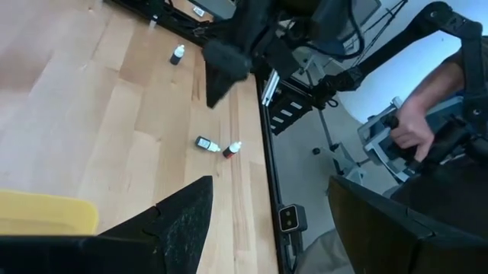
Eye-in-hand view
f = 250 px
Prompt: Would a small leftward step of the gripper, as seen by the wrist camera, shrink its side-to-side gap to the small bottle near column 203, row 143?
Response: yes

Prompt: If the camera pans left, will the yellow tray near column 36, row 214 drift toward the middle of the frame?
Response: yes

